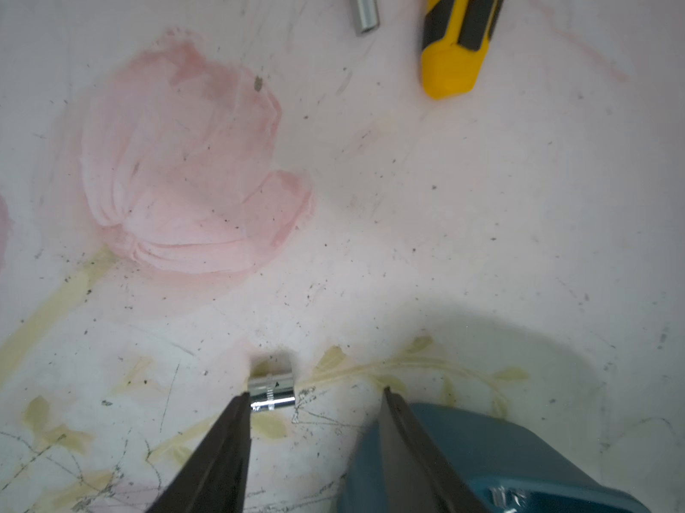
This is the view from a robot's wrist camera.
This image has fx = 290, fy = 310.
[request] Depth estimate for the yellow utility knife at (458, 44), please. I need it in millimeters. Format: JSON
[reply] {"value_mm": 141}
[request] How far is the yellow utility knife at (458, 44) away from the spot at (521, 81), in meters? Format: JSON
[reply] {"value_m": 0.057}
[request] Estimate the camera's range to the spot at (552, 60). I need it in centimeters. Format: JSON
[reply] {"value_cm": 17.5}
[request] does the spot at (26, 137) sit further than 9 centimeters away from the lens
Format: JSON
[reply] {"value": true}
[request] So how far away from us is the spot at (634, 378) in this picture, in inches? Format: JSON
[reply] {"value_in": 9.5}
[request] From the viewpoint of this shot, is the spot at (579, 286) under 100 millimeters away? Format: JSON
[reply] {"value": false}
